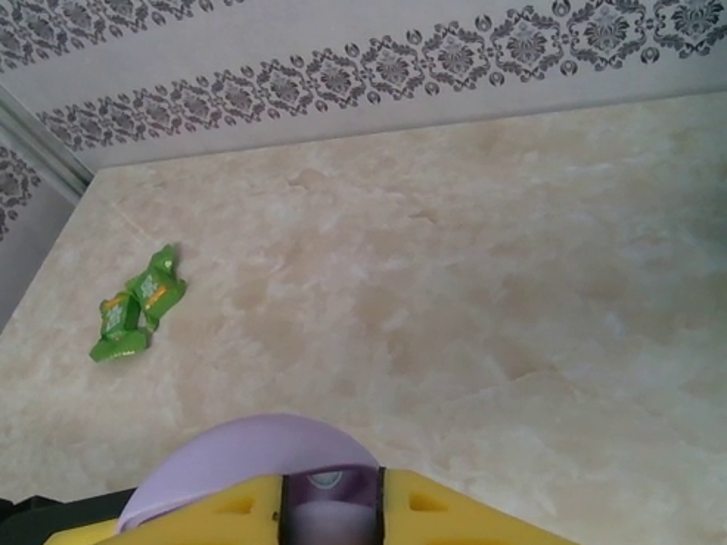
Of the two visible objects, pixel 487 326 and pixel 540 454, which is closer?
pixel 540 454

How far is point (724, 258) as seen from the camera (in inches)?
15.72

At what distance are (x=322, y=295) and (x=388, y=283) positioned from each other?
0.062 m

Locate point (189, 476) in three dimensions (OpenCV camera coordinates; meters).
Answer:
(-0.028, 0.033, 0.092)

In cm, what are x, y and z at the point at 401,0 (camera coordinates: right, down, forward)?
(3.1, -22.4, 48.4)

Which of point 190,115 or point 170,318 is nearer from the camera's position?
point 170,318

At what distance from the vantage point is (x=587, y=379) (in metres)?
0.386

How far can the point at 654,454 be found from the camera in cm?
34.7

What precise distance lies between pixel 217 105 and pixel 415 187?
0.253 metres

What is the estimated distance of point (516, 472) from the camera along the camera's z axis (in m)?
0.370

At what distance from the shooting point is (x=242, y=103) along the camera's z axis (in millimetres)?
627

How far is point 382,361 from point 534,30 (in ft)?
0.958

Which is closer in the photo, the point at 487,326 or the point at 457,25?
the point at 487,326

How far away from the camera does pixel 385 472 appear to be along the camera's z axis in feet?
0.292

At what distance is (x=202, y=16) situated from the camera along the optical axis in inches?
21.38

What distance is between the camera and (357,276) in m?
0.510

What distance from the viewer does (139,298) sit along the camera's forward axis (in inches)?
22.79

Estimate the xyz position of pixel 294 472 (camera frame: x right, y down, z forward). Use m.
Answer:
(-0.011, 0.032, 0.092)

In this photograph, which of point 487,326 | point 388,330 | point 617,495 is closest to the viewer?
point 617,495

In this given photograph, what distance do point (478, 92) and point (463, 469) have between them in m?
0.336

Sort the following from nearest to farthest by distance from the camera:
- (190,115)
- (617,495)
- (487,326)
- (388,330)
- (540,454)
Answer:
1. (617,495)
2. (540,454)
3. (487,326)
4. (388,330)
5. (190,115)

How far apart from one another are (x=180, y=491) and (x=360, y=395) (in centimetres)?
35.8

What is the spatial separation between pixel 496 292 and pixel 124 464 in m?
0.347
